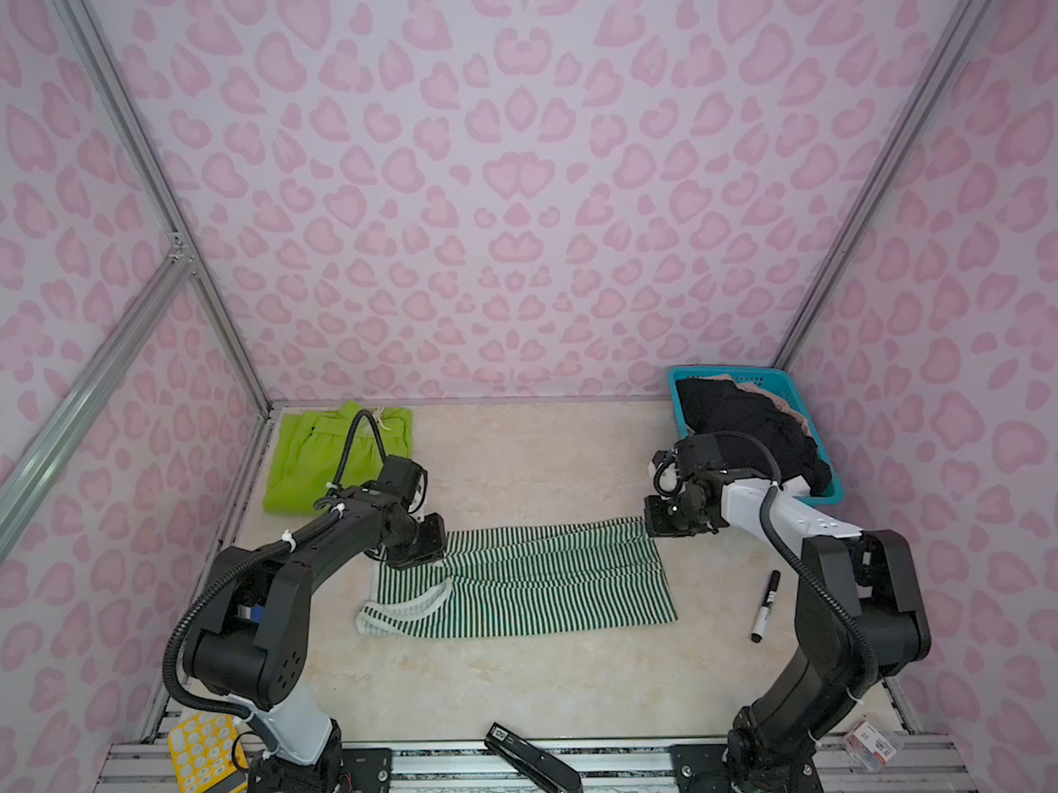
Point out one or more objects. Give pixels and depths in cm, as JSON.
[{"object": "black garment in basket", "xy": [794, 456], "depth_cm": 99.3}, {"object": "teal plastic laundry basket", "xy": [780, 385], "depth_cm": 113.2}, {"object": "black stapler", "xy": [554, 777], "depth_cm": 69.8}, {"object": "pink garment in basket", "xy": [749, 386], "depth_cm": 114.7}, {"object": "aluminium base rail", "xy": [927, 791], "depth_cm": 73.5}, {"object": "small white red box", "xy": [865, 746], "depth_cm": 75.3}]
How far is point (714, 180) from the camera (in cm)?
89.5
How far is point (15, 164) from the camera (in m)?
0.638
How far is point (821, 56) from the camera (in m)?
0.763
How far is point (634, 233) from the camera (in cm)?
96.3
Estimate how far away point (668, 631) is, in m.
0.888
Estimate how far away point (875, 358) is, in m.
0.924
